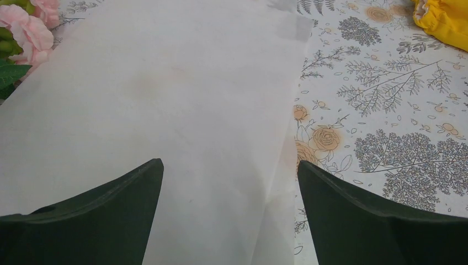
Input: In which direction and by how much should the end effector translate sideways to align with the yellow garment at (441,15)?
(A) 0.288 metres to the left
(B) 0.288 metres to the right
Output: B
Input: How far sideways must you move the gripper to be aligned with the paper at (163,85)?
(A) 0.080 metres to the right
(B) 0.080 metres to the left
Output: B
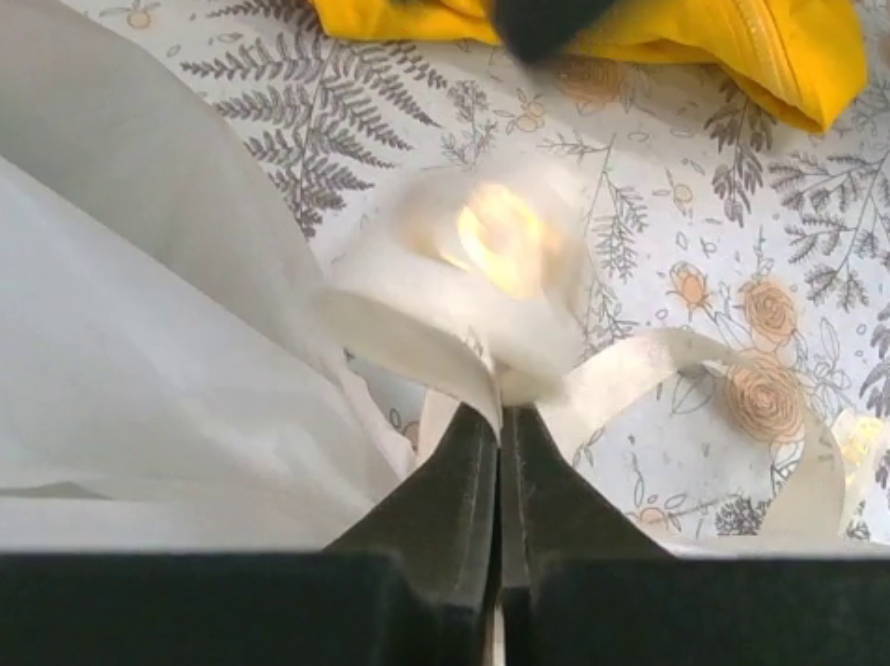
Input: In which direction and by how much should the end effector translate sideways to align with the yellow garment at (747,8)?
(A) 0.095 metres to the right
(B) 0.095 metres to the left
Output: A
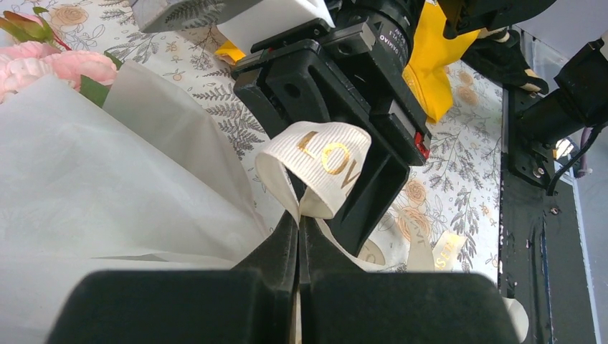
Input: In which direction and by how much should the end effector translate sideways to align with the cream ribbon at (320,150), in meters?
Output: 0.007 metres to the right
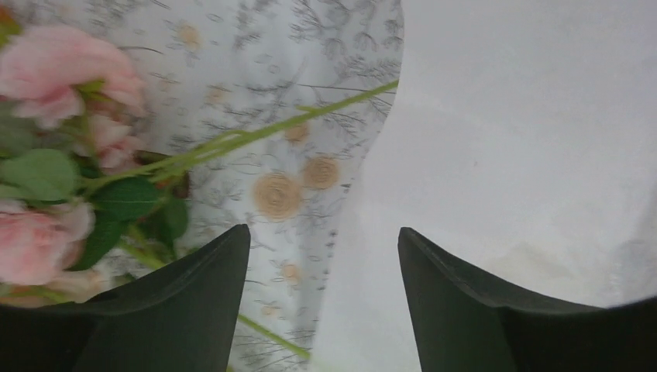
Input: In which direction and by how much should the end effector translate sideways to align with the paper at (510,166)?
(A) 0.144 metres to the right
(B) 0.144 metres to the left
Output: A
